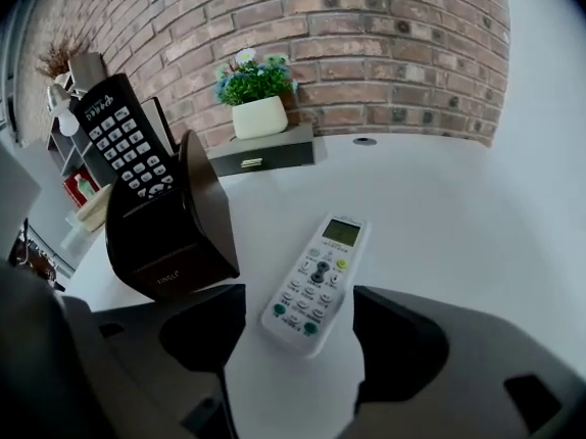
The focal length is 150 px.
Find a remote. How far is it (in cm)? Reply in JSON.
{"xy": [298, 314], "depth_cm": 9.7}
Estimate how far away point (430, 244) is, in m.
0.132
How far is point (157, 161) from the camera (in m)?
0.099
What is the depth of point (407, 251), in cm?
13.3
